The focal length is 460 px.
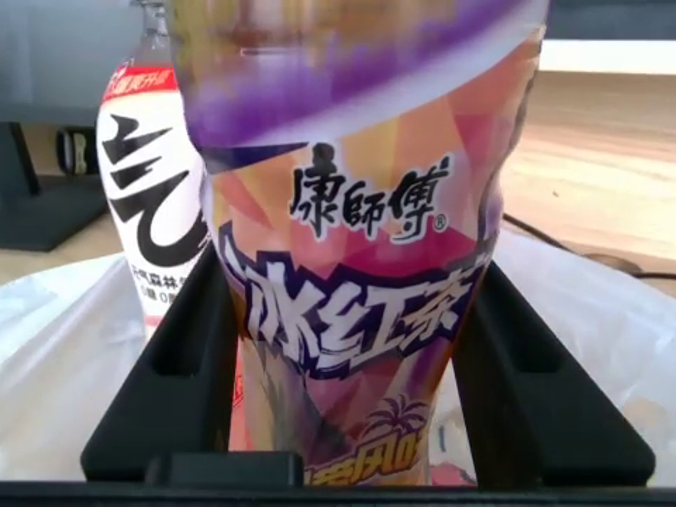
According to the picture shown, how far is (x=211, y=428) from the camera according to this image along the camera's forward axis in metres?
0.072

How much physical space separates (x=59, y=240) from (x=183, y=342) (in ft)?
1.246

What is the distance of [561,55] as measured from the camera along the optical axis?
309 millimetres

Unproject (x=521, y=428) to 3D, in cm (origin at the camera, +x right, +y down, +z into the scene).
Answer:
(2.9, 2.8, 7.4)

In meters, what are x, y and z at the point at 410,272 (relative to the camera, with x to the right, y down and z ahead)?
(0.012, 0.003, 0.077)

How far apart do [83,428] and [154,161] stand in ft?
0.413

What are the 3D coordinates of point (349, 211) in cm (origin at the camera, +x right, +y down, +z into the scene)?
(0.2, -0.6, 7.0)

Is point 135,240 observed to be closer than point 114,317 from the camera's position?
Yes

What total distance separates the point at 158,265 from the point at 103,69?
0.318 m

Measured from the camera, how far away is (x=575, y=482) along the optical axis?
0.066m

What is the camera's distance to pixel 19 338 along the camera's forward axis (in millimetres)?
161

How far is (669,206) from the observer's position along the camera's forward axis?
1.252 feet

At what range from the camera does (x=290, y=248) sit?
0.246 ft

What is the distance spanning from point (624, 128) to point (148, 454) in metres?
0.415

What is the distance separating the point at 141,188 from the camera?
123mm

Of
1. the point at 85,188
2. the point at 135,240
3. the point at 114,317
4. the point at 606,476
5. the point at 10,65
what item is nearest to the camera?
the point at 606,476

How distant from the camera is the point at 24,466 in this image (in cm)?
16.0

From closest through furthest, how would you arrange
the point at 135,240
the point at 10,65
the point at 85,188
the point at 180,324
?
the point at 180,324 → the point at 135,240 → the point at 10,65 → the point at 85,188

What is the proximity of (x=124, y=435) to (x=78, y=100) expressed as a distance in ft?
1.317

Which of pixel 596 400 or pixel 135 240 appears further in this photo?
pixel 135 240

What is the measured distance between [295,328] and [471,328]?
0.039m

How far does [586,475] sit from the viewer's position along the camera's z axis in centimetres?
6.6

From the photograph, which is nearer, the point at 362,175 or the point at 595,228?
the point at 362,175
